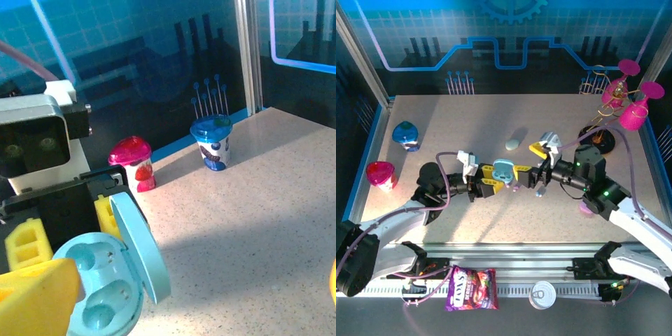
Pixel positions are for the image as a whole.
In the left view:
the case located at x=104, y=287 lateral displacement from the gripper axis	Left: 0.048 m
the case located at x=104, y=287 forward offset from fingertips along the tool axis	0.025 m
